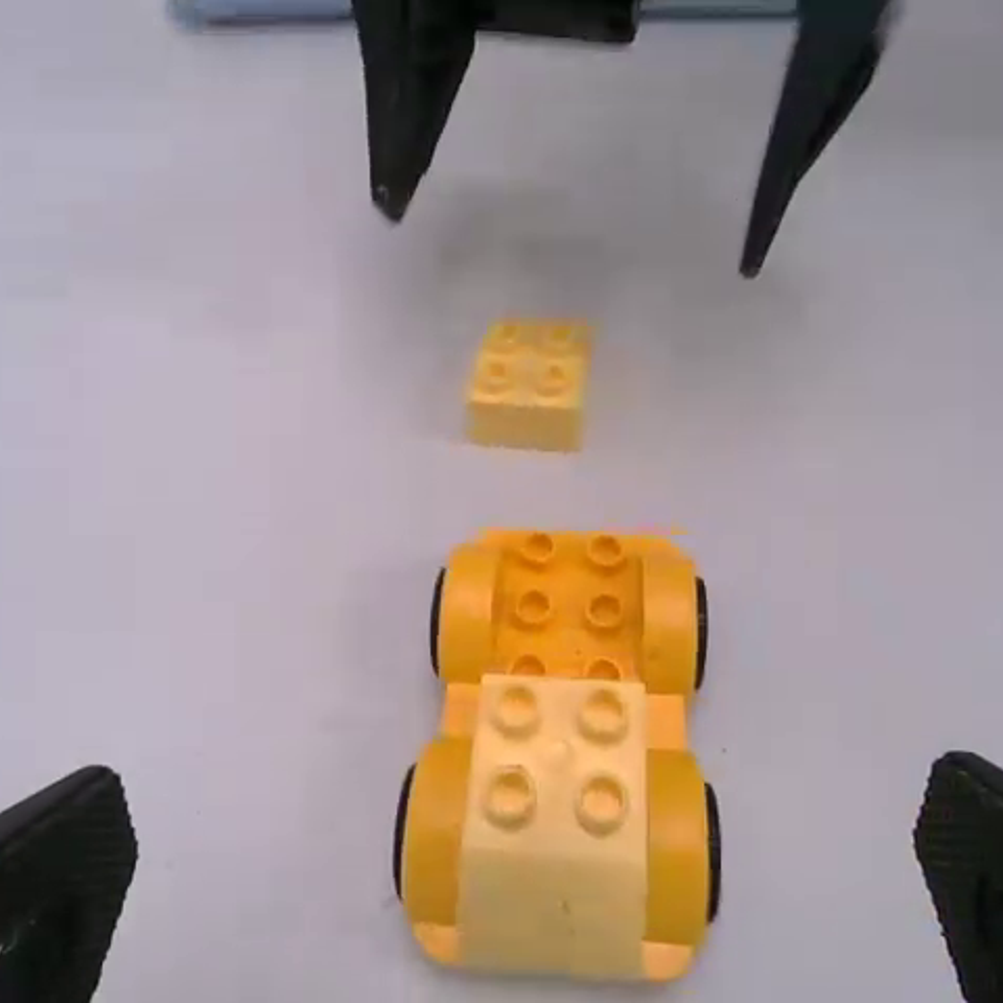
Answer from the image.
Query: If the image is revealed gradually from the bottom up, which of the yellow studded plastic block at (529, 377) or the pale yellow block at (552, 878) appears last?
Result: the yellow studded plastic block
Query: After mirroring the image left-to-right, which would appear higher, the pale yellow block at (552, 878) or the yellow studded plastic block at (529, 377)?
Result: the yellow studded plastic block
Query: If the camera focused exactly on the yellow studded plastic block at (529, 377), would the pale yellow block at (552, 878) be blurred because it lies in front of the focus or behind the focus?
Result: in front of the focus
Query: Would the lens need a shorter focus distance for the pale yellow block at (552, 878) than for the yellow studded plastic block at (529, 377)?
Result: yes
